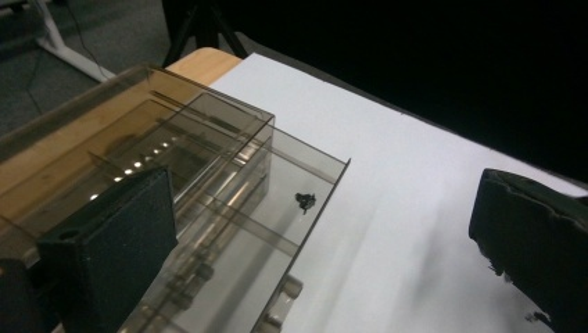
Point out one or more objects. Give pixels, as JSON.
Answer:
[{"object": "shallow drawer", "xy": [278, 229]}]

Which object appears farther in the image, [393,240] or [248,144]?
[393,240]

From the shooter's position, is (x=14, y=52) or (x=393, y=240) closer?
(x=393, y=240)

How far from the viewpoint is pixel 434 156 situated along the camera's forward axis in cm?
38.9

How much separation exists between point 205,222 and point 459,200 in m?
0.29

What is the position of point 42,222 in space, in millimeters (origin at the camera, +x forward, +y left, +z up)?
(213, 179, -40)

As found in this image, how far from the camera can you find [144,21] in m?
1.72

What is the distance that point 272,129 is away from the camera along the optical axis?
0.24 meters

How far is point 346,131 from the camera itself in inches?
15.61

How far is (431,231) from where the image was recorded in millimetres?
313

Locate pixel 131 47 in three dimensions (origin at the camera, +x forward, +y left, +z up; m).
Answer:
(1.537, 0.838, 0.612)

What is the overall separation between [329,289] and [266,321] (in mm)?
113

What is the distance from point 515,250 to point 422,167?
1.047ft

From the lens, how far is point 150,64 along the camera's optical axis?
0.870 feet

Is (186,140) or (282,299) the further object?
(186,140)

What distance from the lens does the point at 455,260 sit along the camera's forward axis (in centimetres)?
29.6

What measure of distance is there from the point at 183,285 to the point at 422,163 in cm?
30.2

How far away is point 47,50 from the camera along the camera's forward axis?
140.9 centimetres
